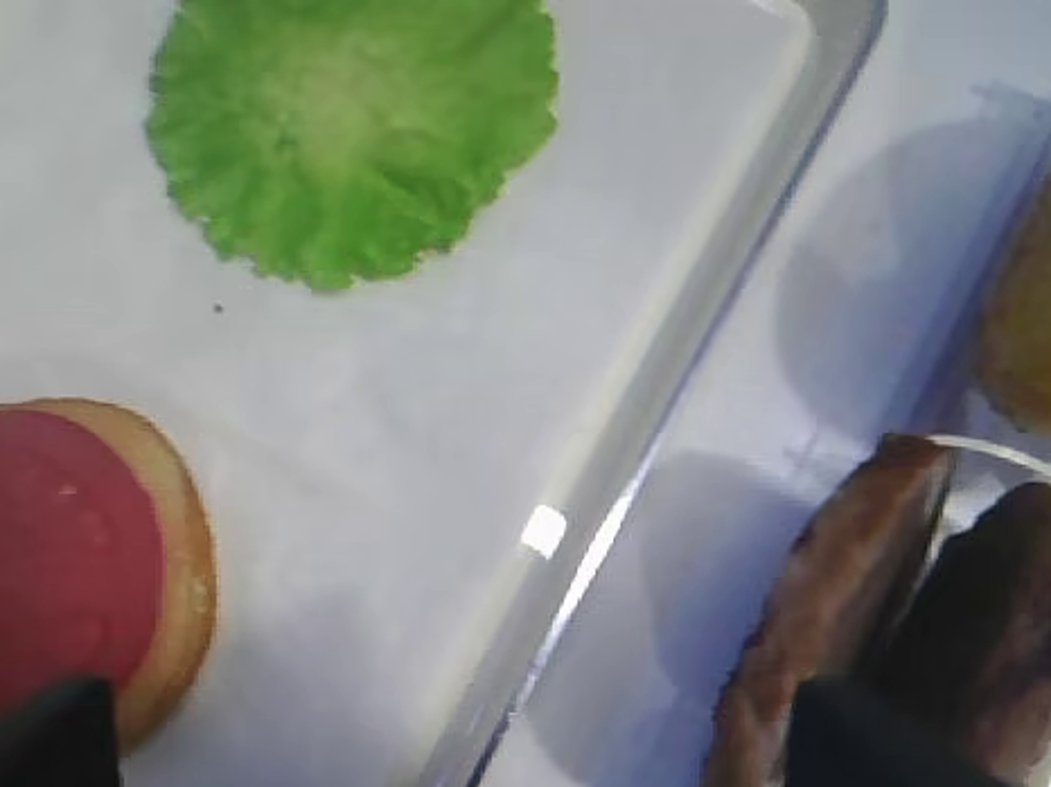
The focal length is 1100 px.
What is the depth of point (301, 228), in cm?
31.0
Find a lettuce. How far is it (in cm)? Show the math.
Position in the image: (332, 136)
Opposite edges: (152, 144), (540, 144)
Apparent size = 540 - 152 = 388 px
True size ~ 11.2 cm
Depth = focal length * true size / apparent size = 1100 * 11.2 / 388 = 31.8 cm
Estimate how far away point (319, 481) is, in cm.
29.8
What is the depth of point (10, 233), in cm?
31.9
